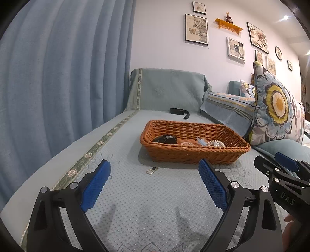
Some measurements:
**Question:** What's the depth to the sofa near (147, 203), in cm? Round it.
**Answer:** Depth: 17cm.

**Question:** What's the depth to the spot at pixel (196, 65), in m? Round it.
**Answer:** The spot at pixel (196, 65) sits about 1.21m away.

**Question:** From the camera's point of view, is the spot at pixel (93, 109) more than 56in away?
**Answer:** No.

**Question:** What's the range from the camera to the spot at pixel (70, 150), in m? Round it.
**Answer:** Depth: 0.32m.

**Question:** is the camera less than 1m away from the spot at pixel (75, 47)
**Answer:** Yes.

